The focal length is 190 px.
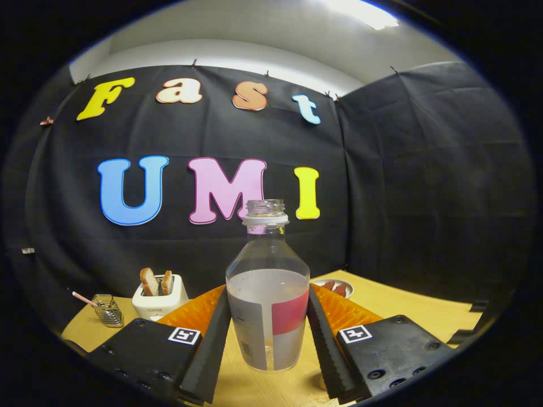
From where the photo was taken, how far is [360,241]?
106.4 cm

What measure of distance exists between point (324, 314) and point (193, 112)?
3.053ft

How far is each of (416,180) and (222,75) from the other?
4.234 ft

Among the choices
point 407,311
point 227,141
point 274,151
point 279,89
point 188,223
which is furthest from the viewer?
point 279,89

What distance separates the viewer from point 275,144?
0.904 meters

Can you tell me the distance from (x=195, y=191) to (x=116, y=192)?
13.14 inches

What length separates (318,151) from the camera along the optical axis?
3.464 feet

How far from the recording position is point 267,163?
86.3 cm

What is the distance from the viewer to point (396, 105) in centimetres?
83.7

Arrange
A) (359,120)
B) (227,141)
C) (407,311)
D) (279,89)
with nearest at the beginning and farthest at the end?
1. (407,311)
2. (227,141)
3. (279,89)
4. (359,120)

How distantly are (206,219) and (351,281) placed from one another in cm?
66.2

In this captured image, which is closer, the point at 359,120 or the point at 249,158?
the point at 249,158

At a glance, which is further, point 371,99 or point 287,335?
point 371,99

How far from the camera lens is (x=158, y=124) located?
629 millimetres

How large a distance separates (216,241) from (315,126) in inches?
38.36

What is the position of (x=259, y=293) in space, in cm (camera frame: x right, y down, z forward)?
(-0.7, 6.3, 10.1)

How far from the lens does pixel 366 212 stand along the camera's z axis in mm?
1076

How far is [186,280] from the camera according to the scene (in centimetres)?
61.5

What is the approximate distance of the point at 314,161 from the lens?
1.022m

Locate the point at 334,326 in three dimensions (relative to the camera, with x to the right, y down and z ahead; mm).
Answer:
(34, 75, 74)

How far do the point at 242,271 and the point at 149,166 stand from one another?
70.7cm

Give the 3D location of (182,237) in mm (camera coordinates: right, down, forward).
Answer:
(-337, 146, 638)

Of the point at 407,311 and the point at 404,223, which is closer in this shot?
the point at 407,311
